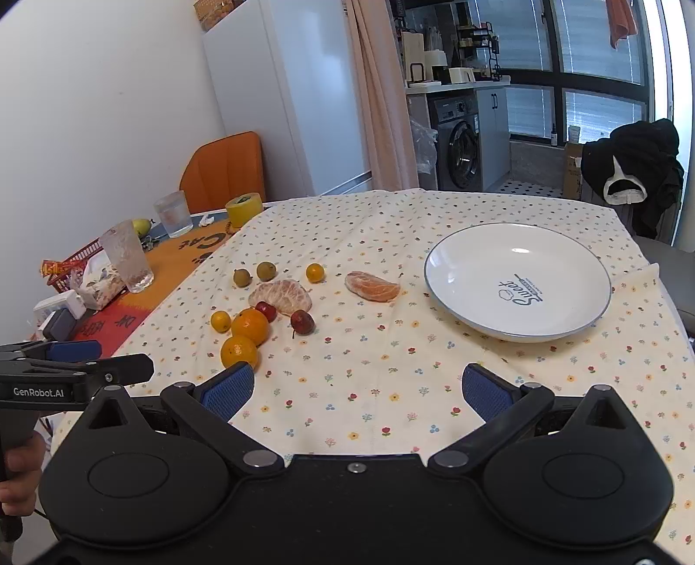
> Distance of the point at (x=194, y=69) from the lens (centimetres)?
It's about 110.5 centimetres away.
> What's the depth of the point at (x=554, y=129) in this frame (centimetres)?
The camera is 205.9 centimetres from the point at (x=554, y=129).
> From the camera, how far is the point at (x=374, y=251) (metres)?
Maybe 0.452 metres.
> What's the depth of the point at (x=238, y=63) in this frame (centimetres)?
Roughly 101.0 centimetres.
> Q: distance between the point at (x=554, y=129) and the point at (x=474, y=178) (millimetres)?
They're about 1029 millimetres apart.
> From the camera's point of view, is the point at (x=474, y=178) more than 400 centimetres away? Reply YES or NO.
NO.
